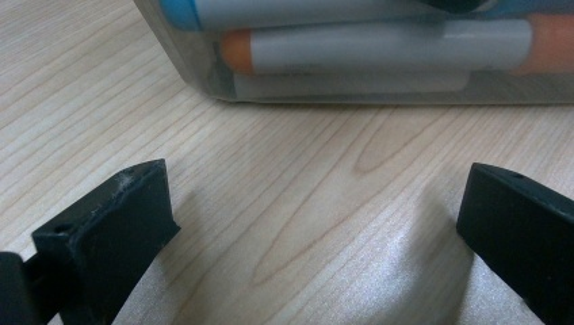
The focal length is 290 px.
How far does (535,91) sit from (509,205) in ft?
0.21

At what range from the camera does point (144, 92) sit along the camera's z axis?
0.386 feet

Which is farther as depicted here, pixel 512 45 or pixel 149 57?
pixel 149 57

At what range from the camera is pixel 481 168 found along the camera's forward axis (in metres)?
0.08

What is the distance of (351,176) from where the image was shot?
104 mm

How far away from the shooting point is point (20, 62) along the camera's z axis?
12.3 cm

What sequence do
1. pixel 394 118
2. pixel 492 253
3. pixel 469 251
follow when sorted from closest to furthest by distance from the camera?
pixel 492 253 < pixel 469 251 < pixel 394 118

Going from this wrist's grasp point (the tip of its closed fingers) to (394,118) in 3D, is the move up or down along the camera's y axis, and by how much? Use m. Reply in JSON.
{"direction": "up", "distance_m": 0.025}

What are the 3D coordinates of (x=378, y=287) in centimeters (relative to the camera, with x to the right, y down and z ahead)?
(2.8, 3.8, 8.9)

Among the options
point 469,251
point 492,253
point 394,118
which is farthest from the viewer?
point 394,118

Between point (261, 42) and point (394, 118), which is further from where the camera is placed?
point (394, 118)

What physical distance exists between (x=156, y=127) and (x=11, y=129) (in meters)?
0.05

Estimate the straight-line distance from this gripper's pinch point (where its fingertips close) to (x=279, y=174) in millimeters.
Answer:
16

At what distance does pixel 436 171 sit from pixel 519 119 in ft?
0.14

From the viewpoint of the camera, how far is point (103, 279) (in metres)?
0.06

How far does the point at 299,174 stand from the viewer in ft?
0.34

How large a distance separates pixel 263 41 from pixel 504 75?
8.0 cm

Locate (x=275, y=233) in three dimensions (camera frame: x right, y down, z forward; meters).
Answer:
(-0.004, 0.023, 0.096)

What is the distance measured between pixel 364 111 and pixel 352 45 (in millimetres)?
35

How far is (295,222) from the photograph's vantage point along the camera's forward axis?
0.10m

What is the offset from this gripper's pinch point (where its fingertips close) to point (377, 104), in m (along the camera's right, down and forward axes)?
(0.026, -0.031, 0.004)

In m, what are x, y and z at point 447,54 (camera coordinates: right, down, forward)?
(0.048, -0.033, 0.088)

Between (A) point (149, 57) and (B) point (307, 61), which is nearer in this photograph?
(B) point (307, 61)

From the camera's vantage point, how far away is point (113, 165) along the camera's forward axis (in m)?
0.10

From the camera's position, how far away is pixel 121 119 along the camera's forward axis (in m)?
0.11

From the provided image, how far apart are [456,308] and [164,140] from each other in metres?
0.11

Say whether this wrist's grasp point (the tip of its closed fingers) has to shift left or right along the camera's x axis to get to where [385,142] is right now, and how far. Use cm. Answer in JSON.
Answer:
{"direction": "right", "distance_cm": 2.7}
